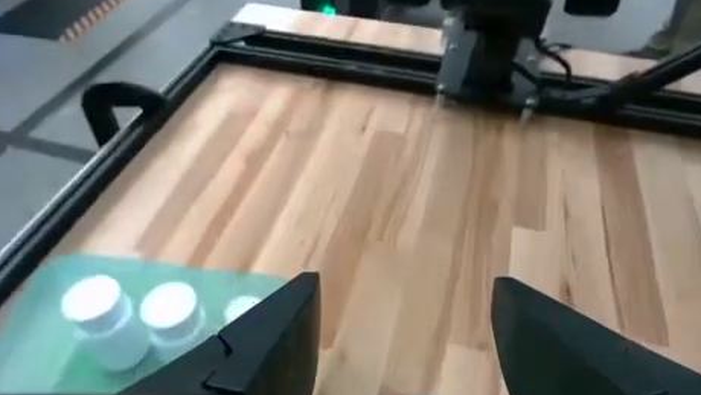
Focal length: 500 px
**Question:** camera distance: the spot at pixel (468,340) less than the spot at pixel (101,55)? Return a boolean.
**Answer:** true

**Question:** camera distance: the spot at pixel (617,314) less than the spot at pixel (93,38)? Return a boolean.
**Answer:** true

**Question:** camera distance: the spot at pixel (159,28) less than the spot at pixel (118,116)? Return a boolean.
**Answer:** false

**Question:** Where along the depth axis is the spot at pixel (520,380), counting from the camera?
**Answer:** around 0.090 metres

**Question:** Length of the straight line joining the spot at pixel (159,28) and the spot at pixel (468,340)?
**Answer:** around 2.660 metres

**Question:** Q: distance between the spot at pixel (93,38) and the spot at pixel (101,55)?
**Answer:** around 0.194 metres

